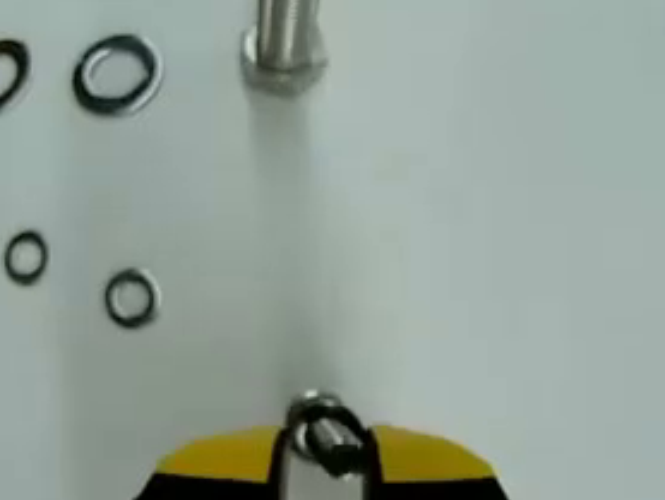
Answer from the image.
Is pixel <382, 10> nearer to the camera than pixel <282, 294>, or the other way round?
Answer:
pixel <282, 294>
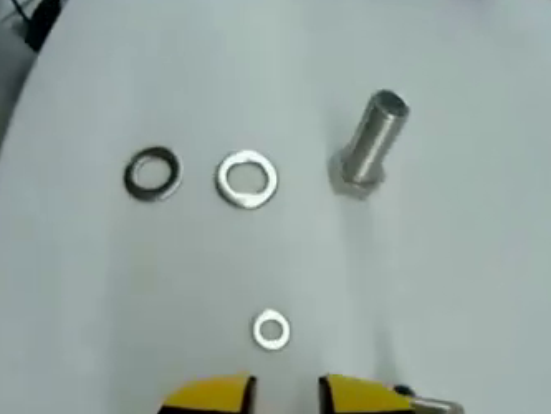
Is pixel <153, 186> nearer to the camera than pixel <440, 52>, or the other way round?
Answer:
pixel <153, 186>
